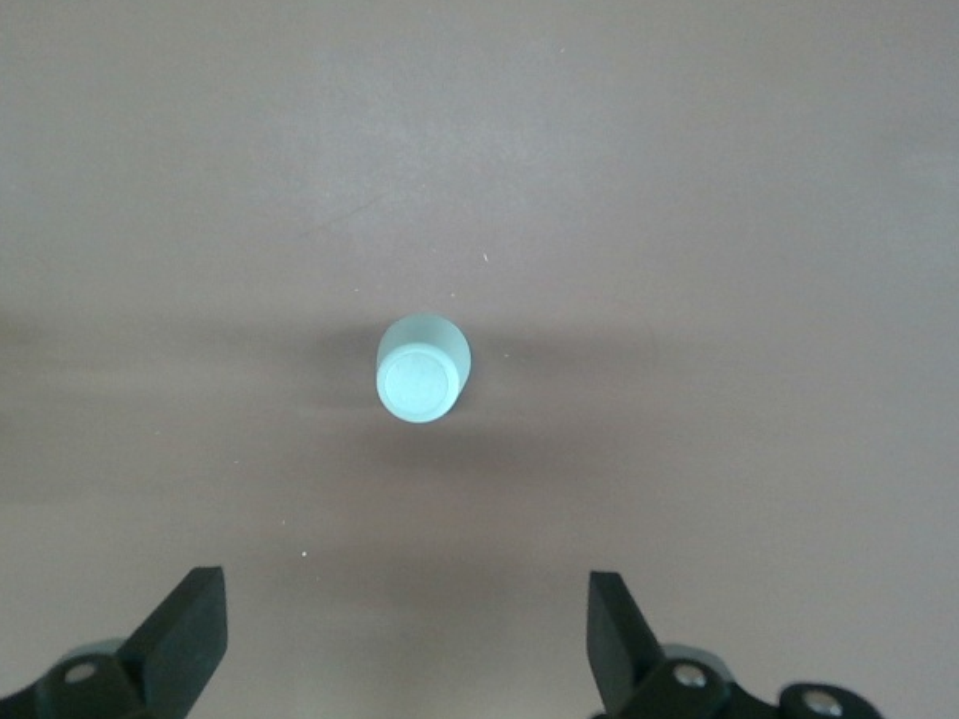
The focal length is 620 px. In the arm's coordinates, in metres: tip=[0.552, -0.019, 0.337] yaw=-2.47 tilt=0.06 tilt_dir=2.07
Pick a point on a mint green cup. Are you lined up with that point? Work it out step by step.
Mint green cup: pixel (423, 369)
Where the gripper would land: (438, 382)
Error right in the picture ≈ -0.010 m
Error up in the picture ≈ 0.009 m
Picture right, in the arm's axes = (cos(yaw), sin(yaw)) = (cos(-2.47), sin(-2.47)) = (-0.783, -0.622)
Picture up, in the arm's axes = (-sin(yaw), cos(yaw)) = (0.622, -0.783)
Move = error right × picture right + error up × picture up = -0.010 × (-0.783, -0.622) + 0.009 × (0.622, -0.783) = (0.013, -0.001) m
Goal = tip + move = (0.552, -0.019) + (0.013, -0.001) = (0.565, -0.020) m
Length of the move = √(0.013² + (-0.001)²) = 0.013 m
Lined up (within 0.02 m)? 0.013 < 0.02, so yes
